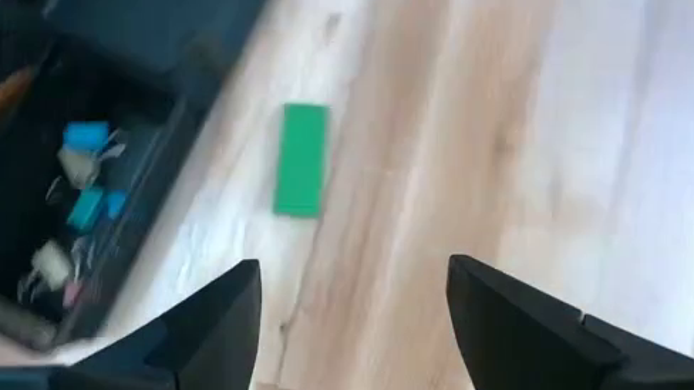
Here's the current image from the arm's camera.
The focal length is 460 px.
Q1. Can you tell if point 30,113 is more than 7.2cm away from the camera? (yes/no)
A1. Yes.

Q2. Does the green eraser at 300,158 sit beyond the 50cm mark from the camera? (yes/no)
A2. No.

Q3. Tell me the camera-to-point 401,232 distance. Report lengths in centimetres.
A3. Approximately 19.8cm.

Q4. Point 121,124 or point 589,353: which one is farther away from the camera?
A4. Point 121,124.

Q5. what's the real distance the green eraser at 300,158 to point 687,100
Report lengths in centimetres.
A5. Approximately 17.5cm.

